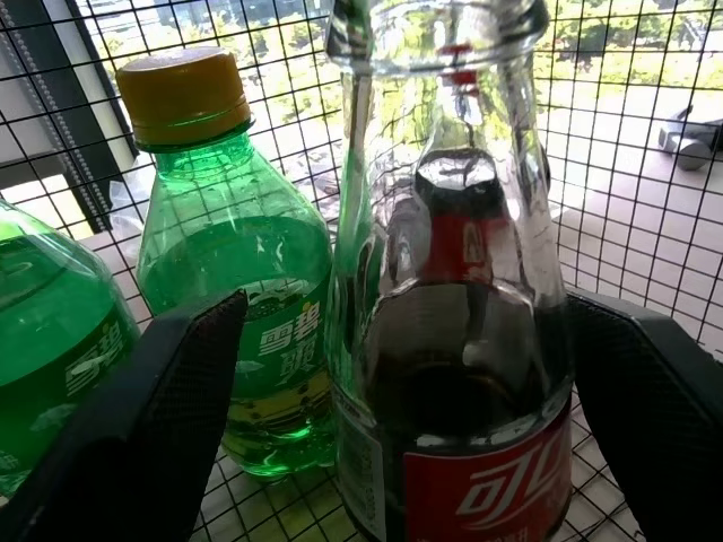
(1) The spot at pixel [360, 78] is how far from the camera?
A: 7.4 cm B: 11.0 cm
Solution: A: 7.4 cm
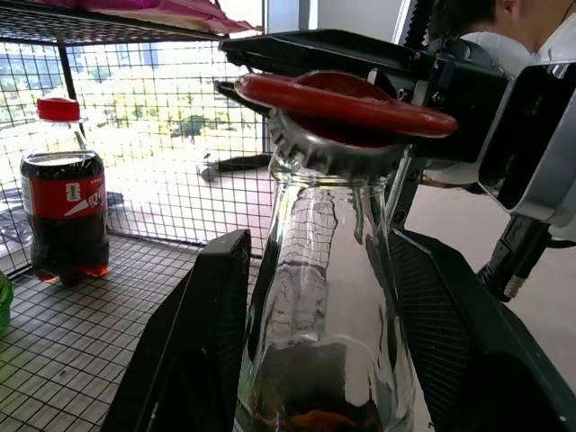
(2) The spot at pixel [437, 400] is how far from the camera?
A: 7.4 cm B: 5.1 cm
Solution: A: 7.4 cm
